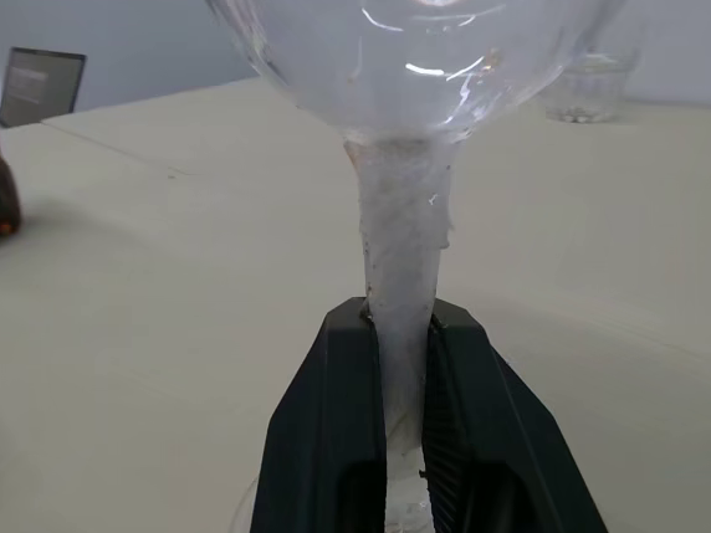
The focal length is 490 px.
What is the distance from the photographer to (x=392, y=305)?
7.7cm

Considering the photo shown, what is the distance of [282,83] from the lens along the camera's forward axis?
0.254 feet

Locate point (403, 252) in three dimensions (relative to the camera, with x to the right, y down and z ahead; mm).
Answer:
(7, -2, 75)

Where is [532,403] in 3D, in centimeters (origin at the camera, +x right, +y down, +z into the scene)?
(2.4, 1.9, 6.7)

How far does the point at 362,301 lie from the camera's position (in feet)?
0.280

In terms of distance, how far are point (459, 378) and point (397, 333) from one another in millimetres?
13

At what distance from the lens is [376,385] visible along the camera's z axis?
0.219 ft

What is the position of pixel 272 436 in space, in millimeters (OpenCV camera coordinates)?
(-11, 22, 63)

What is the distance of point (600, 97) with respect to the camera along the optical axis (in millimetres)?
427

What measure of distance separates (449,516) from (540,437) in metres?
0.017

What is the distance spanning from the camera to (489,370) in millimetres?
71

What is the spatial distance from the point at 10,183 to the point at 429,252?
331 millimetres

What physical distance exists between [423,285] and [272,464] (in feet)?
0.112

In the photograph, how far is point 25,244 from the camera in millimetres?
298

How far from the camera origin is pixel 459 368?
0.071 metres

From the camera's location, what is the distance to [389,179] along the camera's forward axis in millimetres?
73
